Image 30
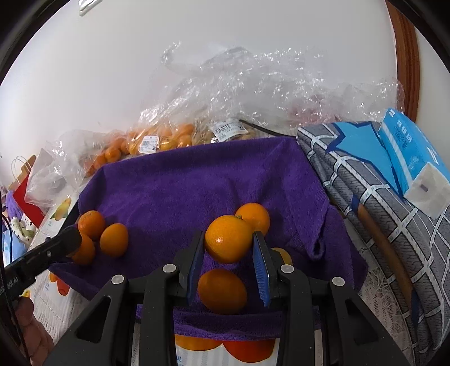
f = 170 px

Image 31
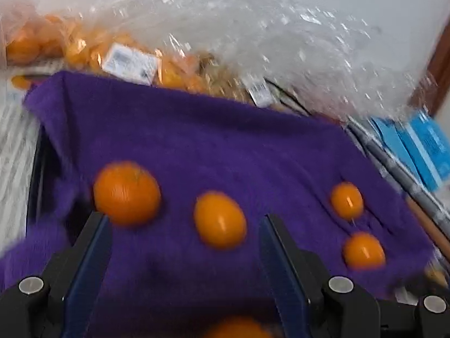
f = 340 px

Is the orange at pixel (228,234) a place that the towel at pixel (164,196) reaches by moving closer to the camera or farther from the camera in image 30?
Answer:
Closer
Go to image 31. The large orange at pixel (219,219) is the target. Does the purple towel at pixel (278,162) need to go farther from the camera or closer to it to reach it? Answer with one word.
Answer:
Closer
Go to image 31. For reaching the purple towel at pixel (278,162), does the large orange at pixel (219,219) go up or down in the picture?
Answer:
Up
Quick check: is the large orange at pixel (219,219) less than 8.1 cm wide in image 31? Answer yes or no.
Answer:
Yes
